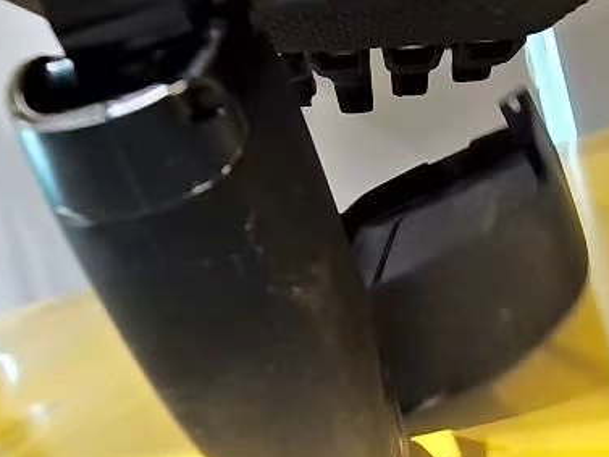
Estimate depth: the point at 268,49. Give it in cm.
Answer:
roughly 6.0 centimeters
Is the point at 317,218 less than 4 centimeters out from the lens? Write 1 for yes and 0 for no.
Answer:
0
Which is nearer in depth, the point at 309,257 or the point at 459,272?
Answer:
the point at 309,257
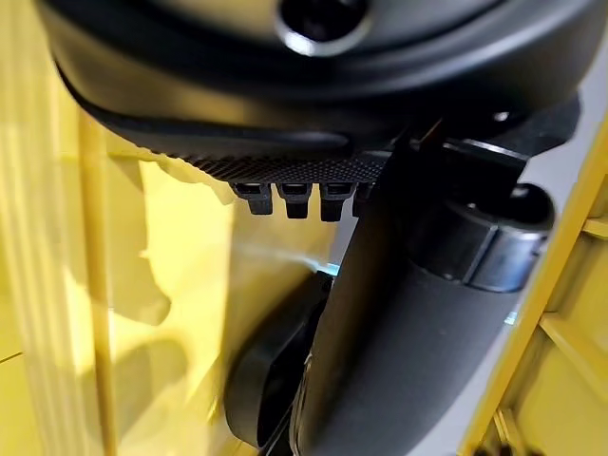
Estimate depth: the point at 71,284. Give it in cm.
Answer:
roughly 12.8 centimeters
Is the point at 433,366 less than 10 centimeters out from the lens? Write 1 for yes and 0 for no.
Answer:
1
Which is nearer in depth, the point at 314,430 or the point at 130,235?
Answer:
the point at 314,430
